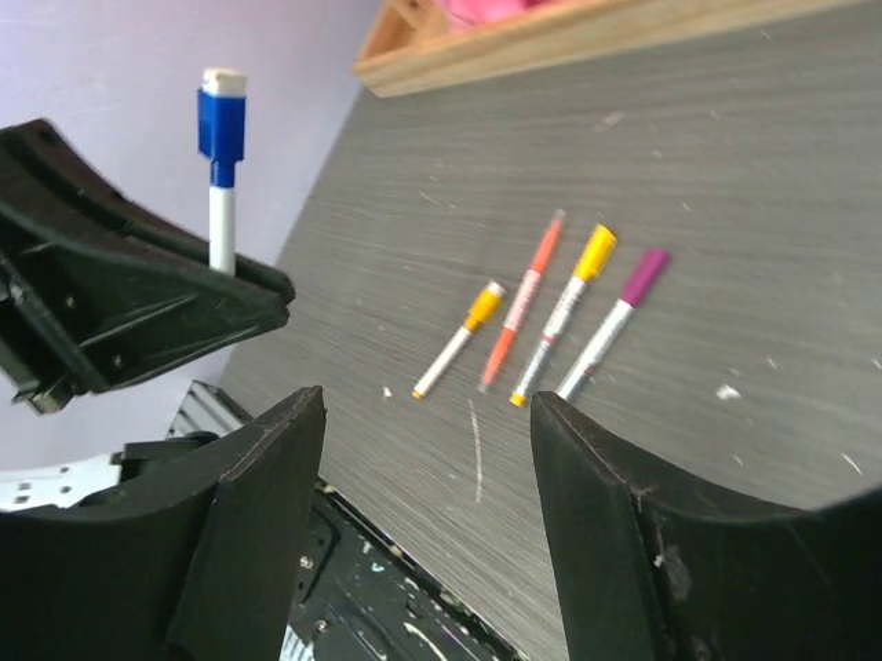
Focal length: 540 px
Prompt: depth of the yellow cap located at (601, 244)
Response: 38.0 cm

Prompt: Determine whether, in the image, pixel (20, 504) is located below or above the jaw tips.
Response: below

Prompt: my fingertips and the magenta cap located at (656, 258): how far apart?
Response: 25.5 cm

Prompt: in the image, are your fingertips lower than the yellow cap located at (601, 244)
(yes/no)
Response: yes

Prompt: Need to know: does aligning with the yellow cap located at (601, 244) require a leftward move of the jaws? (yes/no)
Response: no

